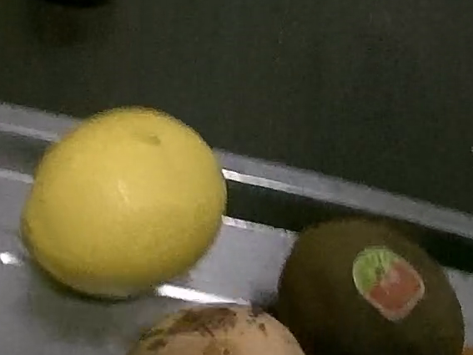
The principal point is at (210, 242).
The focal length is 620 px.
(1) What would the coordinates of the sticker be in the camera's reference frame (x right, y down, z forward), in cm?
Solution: [5.2, 1.0, 18.2]
